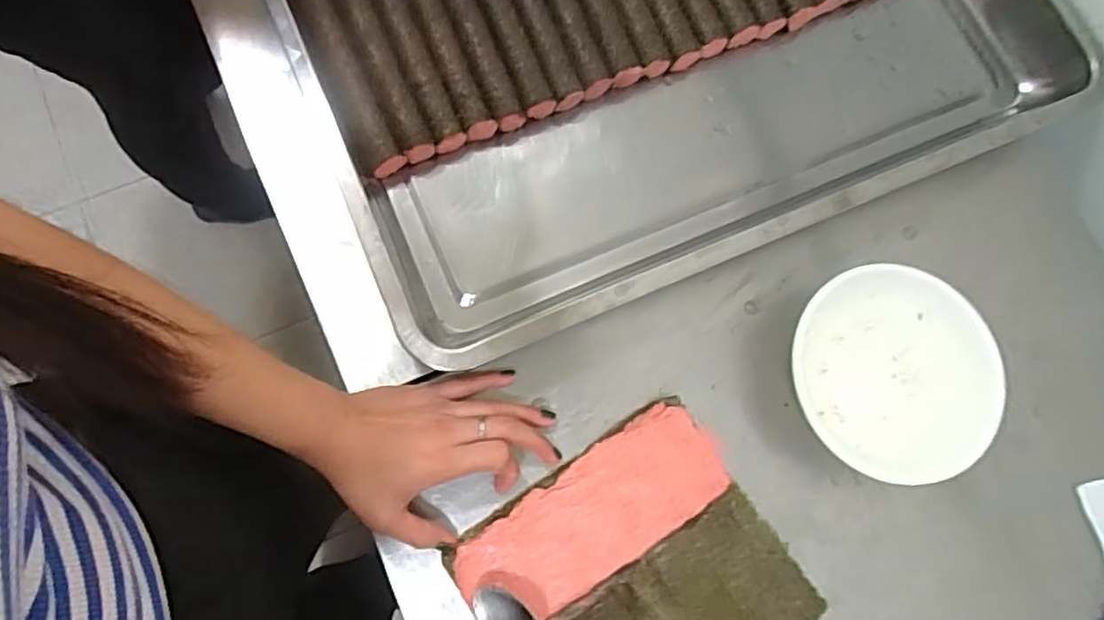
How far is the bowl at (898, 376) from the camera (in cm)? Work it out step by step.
Edges: (896, 263), (896, 485)
Physical size ≈ 15.8 cm
Size in pixels = 485 − 263 = 222 px
Focal length ≈ 650 px
Distance from the camera = focal length × physical size ÷ size in pixels = 650 × 15.8 ÷ 222 = 46.3 cm
